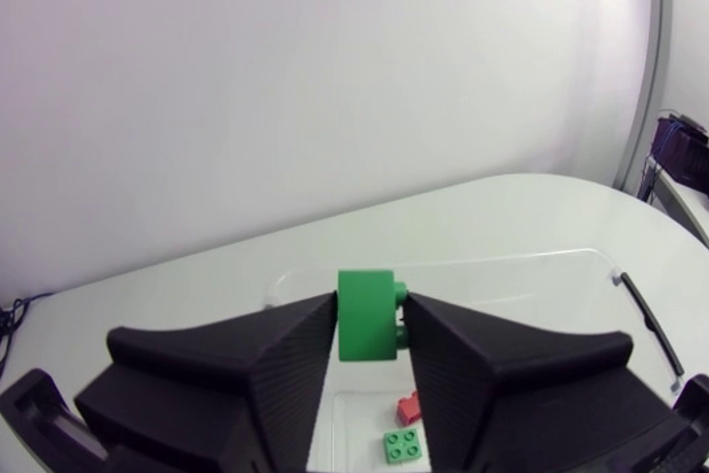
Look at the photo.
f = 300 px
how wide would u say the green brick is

20mm.

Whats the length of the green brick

31mm.

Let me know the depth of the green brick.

95mm.

